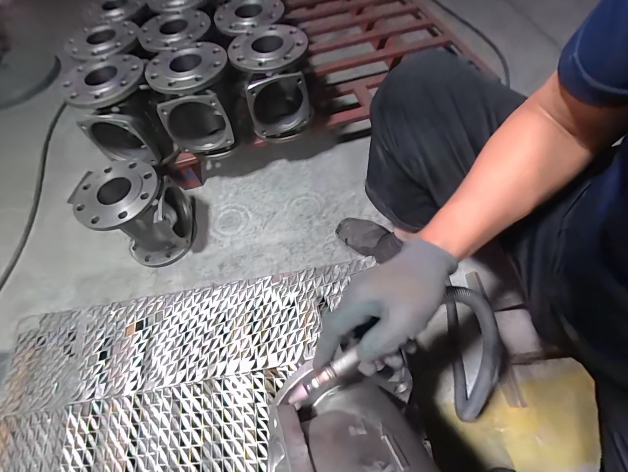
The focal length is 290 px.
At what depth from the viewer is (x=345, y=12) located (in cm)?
139.3

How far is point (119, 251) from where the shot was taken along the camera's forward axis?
0.844m

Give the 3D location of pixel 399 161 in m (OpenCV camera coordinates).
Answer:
(0.133, -0.116, 0.453)

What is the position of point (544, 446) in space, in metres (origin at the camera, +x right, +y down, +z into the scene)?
(0.455, 0.416, 0.577)

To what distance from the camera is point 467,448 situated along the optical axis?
57.8 cm

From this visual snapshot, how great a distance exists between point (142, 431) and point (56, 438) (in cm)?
13.7

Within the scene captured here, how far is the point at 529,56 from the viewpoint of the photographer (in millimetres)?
1740

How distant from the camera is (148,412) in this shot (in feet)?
1.559

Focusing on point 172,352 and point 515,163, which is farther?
point 172,352

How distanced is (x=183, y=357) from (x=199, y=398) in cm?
7.4

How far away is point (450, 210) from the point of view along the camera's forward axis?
0.318 metres

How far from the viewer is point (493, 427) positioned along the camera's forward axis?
1.951 feet

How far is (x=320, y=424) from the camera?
30.3 cm

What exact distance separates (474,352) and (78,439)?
75.7 cm

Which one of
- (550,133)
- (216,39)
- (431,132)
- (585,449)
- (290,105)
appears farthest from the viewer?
(290,105)

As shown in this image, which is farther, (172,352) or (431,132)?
(172,352)

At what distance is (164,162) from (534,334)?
103.0cm

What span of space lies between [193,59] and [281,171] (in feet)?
1.292

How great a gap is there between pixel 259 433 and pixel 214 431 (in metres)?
0.072

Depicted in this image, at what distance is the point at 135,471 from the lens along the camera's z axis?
1.441 ft

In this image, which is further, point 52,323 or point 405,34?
point 405,34

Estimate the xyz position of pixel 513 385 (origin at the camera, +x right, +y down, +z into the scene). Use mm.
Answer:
(416, 311, 609)

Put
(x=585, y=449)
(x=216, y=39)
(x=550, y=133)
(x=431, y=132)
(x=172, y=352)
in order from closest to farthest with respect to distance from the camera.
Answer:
(x=550, y=133), (x=431, y=132), (x=172, y=352), (x=585, y=449), (x=216, y=39)
